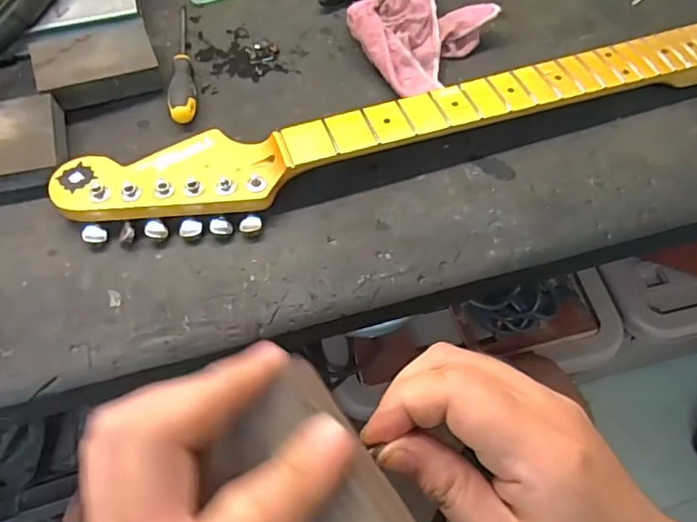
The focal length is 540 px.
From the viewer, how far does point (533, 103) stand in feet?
1.493

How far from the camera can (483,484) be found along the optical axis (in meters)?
0.225

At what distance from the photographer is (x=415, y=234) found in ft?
1.415

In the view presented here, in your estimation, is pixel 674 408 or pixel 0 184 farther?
pixel 674 408

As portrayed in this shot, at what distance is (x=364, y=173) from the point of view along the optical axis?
463 mm

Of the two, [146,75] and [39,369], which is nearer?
[39,369]

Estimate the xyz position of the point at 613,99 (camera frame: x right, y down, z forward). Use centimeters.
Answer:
(23.9, -14.6, 47.7)

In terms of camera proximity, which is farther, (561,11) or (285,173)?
(561,11)

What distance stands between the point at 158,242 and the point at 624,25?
50.4 centimetres

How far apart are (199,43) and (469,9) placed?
0.885ft

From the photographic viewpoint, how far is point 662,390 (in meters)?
1.070

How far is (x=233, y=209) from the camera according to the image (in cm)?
43.0

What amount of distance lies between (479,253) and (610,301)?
1.525 ft

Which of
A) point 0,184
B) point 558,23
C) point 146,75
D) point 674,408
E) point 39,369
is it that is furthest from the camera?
point 674,408

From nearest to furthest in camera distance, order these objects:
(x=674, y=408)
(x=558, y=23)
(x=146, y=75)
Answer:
(x=146, y=75) < (x=558, y=23) < (x=674, y=408)

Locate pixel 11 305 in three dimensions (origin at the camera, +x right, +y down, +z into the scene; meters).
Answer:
(-0.246, 0.032, 0.404)

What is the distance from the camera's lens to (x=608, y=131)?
476 mm

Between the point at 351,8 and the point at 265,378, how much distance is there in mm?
427

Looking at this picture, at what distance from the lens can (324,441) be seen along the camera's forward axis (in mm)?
200

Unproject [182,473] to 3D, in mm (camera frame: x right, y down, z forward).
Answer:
(-58, 75, 193)

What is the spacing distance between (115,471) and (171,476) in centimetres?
1.9

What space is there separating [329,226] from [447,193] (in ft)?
0.338

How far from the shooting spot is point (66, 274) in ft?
1.371
